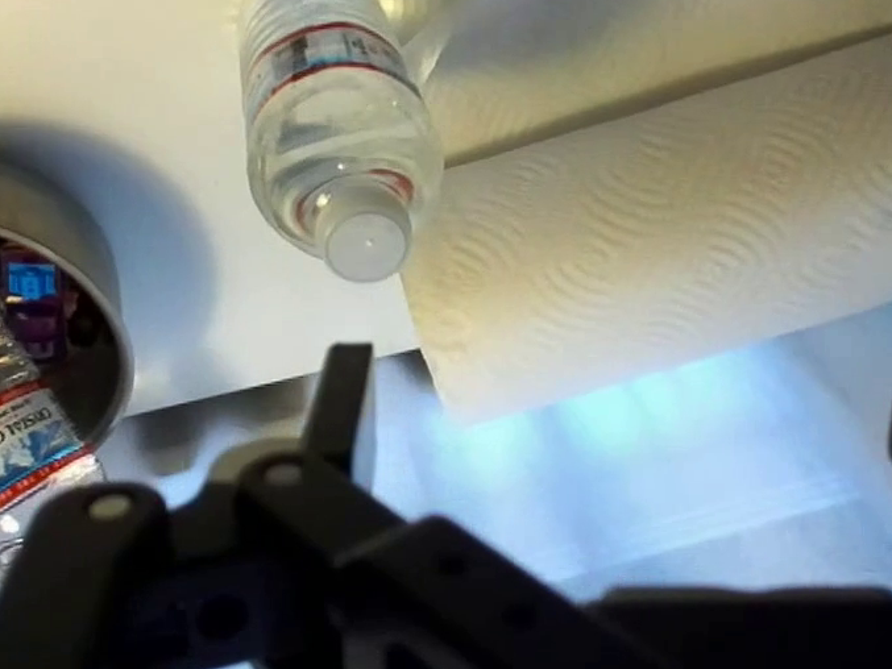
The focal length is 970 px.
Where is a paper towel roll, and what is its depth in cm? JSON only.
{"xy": [717, 220], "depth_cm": 42.3}
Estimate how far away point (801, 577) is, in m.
0.444
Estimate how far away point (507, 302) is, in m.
0.430
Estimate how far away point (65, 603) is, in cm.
9.2
